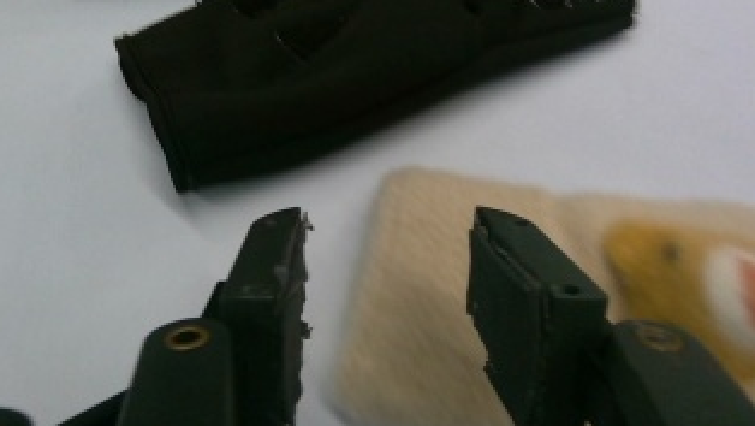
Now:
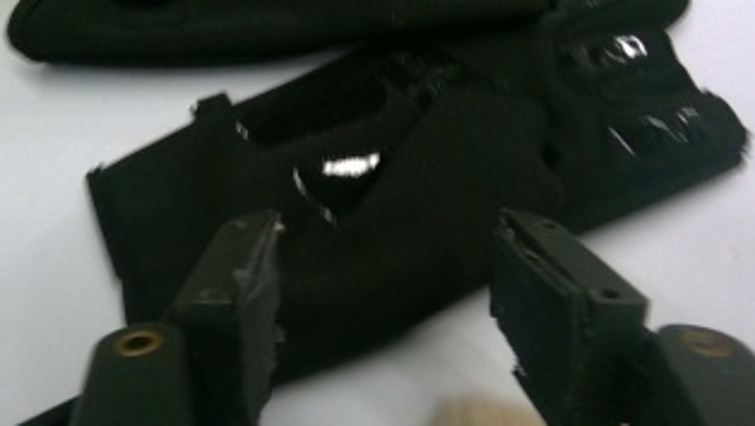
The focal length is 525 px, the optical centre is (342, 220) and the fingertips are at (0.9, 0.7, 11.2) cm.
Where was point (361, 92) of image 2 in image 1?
out of view
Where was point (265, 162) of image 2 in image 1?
[254, 28]
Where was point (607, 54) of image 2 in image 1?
out of view
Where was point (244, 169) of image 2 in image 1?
[238, 33]
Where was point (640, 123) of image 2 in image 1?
out of view
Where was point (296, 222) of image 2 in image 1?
[278, 64]
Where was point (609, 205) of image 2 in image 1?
[520, 48]
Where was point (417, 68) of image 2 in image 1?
out of view
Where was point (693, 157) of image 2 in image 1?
[591, 14]
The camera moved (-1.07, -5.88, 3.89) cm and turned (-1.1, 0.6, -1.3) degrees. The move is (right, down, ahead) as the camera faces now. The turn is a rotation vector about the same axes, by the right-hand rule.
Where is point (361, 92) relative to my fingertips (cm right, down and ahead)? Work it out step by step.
Same point in image 1: out of view, so can't triangulate
Depth ≈ 16.7 cm
Right of the camera = (x - centre x) · depth / focal length = (361 - 342) · 16.7 / 525 = 0.6 cm
Down from the camera = (y - centre y) · depth / focal length = (92 - 220) · 16.7 / 525 = -4.1 cm
From the fingertips = (right, down, depth) - fingertips = (0.6, -4.1, 16.7) - (0.9, 0.7, 11.2) = (-0.3, -4.8, 5.5) cm
If I closed now, would that point be between the fingertips? no
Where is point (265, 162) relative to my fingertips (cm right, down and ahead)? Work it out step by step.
Same point in image 1: (254, 28)
Lens distortion: small
With the camera's turn undone = (254, 28) rotated by (1.1, -0.6, 1.3) degrees = (252, 14)
Disparity in y = 14 - 162 = -148 px
Pixels from centre = 14 - 220 = -206 px
Depth = (focal length · move down - pixels from centre · move ahead) / disparity = (525 · (-5.88) - (-206) · 3.89) / (-148) = (-3087 - (-801.34)) / (-148) = -2285.66 / (-148) = 15.4 cm
Right of the camera = (x - centre x) · depth / focal length = (265 - 342) · 15.4 / 525 = -2.3 cm
Down from the camera = (y - centre y) · depth / focal length = (162 - 220) · 15.4 / 525 = -1.7 cm
From the fingertips = (right, down, depth) - fingertips = (-2.3, -1.7, 15.4) - (0.9, 0.7, 11.2) = (-3.2, -2.4, 4.2) cm
If I closed now, would that point be between the fingertips? no
